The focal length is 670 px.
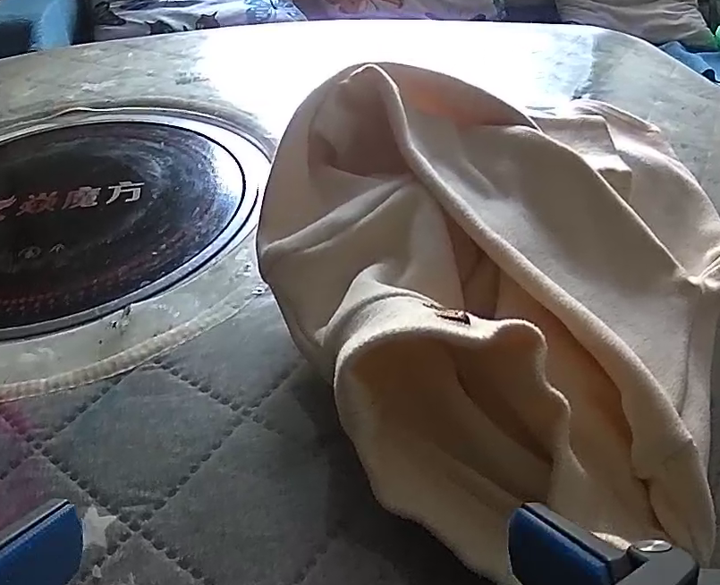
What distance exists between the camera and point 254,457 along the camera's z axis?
0.690 ft

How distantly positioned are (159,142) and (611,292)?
297 mm

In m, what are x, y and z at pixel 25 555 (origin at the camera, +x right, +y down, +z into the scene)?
(-0.058, 0.046, 0.100)

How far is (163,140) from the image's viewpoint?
0.416 m

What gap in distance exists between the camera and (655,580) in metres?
0.083

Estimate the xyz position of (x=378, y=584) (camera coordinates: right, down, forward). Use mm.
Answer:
(6, 82, 175)

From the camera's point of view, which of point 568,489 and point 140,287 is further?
point 140,287

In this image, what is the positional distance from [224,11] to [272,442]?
168.6 cm

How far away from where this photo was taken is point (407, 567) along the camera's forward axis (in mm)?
181

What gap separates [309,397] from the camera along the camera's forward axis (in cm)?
23.3

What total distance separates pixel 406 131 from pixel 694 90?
43.6 centimetres

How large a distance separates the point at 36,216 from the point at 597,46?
1.932 feet

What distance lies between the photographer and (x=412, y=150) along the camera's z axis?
27.9 cm

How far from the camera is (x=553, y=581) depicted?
0.109 m

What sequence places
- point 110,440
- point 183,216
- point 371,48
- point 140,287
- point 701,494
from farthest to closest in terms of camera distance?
1. point 371,48
2. point 183,216
3. point 140,287
4. point 110,440
5. point 701,494

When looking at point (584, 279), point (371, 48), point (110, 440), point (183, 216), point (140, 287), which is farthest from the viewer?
point (371, 48)

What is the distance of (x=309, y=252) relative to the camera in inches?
9.74

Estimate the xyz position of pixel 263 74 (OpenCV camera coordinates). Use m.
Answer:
(-0.074, -0.175, 0.509)

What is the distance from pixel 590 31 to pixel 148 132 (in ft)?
1.762

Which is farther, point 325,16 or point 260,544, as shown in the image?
point 325,16

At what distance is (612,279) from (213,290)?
168mm

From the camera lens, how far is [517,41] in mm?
630

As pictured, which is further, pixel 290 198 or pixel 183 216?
pixel 183 216
